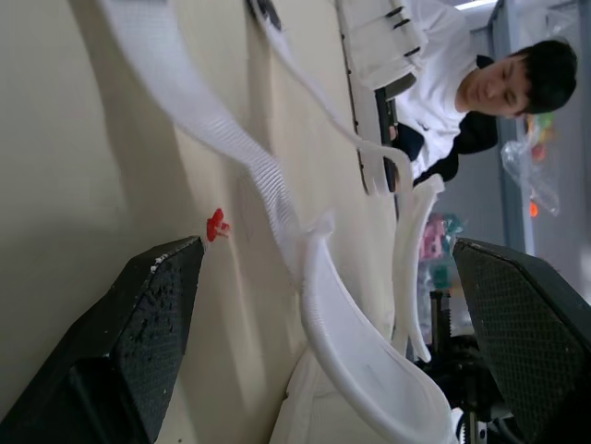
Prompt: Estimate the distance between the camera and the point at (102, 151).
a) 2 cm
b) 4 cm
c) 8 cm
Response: c)

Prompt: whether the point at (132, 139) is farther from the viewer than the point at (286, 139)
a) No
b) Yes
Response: a)

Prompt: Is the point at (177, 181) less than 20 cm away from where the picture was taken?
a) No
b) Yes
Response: b)

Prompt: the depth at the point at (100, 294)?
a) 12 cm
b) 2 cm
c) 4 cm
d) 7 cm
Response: d)

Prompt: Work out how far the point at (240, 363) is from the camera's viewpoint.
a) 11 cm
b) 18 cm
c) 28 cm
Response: a)

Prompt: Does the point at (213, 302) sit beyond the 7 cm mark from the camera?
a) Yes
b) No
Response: a)

